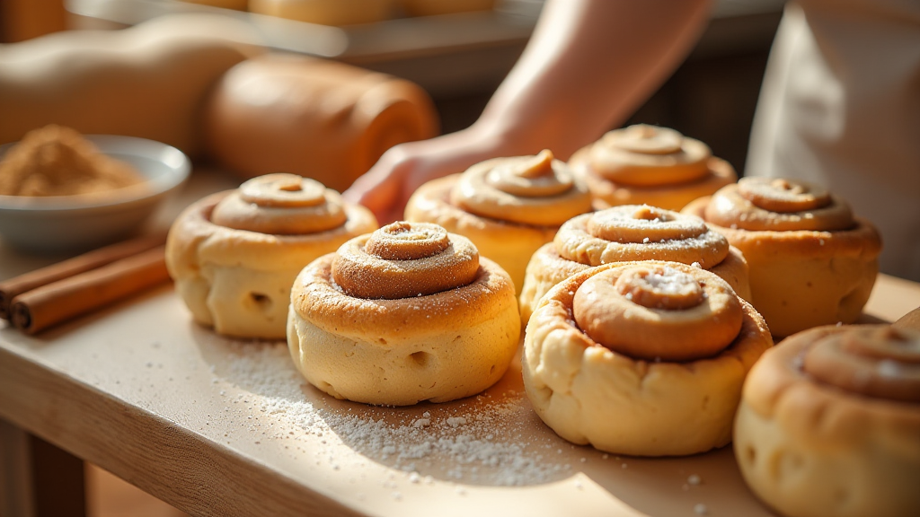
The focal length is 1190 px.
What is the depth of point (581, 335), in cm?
39.4
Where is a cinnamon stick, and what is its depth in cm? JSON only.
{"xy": [88, 290], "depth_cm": 51.0}
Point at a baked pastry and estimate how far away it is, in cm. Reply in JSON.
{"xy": [641, 357], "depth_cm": 38.7}
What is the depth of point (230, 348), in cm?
47.8
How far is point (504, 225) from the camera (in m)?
0.487
